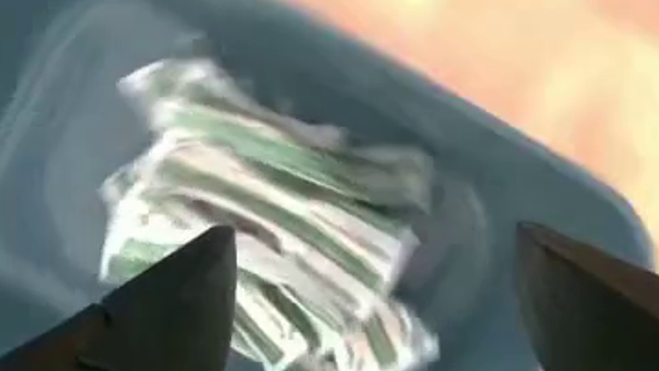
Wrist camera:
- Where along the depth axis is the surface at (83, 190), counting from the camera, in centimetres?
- ~21.5 cm
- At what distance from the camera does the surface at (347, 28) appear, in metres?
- ~0.206 m
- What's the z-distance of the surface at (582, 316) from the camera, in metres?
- ~0.084 m
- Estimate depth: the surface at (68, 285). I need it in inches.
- ~8.7 in
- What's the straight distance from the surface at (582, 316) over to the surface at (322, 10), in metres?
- ~0.151 m
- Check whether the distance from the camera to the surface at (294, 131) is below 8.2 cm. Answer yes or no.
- no
